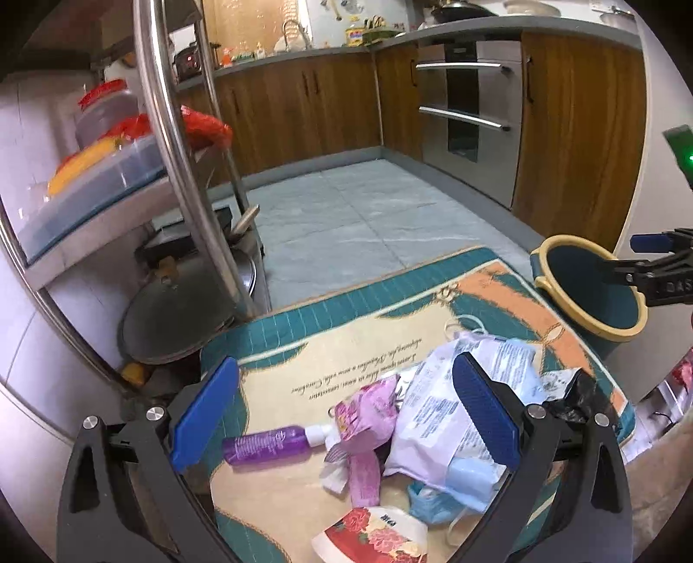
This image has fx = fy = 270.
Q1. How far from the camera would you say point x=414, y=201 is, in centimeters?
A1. around 111.8 cm

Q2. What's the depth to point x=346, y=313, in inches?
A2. around 14.6 in

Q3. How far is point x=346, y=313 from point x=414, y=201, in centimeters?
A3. around 90.7 cm

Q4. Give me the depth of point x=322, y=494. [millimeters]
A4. around 197 mm

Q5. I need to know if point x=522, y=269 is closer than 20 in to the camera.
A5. no

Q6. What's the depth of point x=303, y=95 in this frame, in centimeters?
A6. around 122.8 cm

